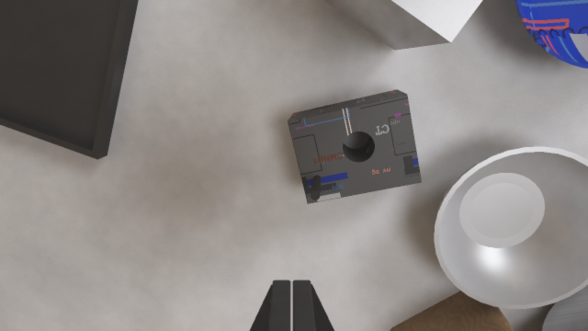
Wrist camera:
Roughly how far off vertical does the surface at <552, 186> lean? Around 47°.
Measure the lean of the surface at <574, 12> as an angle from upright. Around 90°.
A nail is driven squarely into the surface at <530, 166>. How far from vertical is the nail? Around 45°.
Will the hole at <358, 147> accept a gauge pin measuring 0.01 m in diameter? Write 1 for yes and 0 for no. 1
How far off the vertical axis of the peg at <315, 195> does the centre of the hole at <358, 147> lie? Around 0.03 m.
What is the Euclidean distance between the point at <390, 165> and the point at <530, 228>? Around 0.12 m.
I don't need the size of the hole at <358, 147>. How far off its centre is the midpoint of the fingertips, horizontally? Around 0.05 m.
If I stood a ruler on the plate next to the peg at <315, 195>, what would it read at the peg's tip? Around 0.03 m.
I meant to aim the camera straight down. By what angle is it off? Around 16°.
